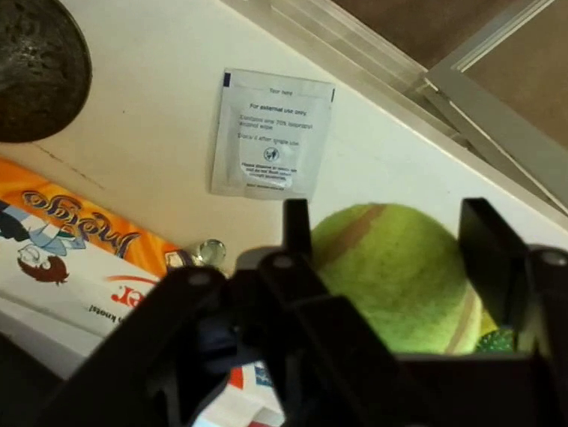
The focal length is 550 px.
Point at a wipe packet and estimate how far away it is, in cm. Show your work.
Location: (276, 106)
Opposite edges: (265, 198), (280, 75)
Span in the image = √((280 - 265)² + (198 - 75)²) = 124 px
Physical span ≈ 7.7 cm
Distance = focal length · physical span / span in the image = 550 · 7.7 / 124 = 34.2 cm
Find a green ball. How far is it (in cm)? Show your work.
Location: (386, 255)
Opposite edges: (339, 212), (474, 344)
Span in the image = √((474 - 339)² + (344 - 212)²) = 189 px
Physical span ≈ 5.4 cm
Distance = focal length · physical span / span in the image = 550 · 5.4 / 189 = 15.7 cm
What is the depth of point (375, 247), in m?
0.153
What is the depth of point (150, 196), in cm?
33.5
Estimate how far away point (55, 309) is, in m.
0.242
